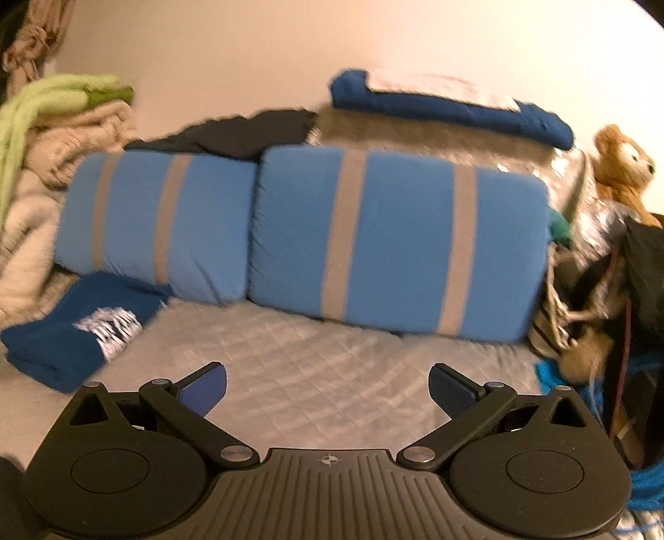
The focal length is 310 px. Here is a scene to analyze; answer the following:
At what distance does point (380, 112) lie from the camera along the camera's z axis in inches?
21.45

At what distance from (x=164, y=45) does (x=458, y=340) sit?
1277 millimetres

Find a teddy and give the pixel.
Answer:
[623,166]

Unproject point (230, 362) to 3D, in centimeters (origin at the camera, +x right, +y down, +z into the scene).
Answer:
(-16.0, 12.2, 48.5)

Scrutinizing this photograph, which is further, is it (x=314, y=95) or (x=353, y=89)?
(x=314, y=95)

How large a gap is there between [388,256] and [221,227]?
1.098ft

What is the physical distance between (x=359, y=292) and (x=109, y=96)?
1018 mm

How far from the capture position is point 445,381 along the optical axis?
0.110m

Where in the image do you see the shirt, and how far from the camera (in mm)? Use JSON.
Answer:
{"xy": [79, 332], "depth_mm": 389}

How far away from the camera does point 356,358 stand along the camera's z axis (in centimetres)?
52.1

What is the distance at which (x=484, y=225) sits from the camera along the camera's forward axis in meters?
0.500

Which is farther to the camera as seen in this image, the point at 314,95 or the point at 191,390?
the point at 314,95

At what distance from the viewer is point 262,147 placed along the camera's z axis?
0.589 meters

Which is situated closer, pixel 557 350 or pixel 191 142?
pixel 557 350

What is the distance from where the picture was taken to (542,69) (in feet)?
1.853

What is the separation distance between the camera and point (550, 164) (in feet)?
1.762

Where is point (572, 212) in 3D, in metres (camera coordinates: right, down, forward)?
(0.565, -0.174, 0.535)

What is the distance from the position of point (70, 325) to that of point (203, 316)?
0.274 metres

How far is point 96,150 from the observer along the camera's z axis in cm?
68.0
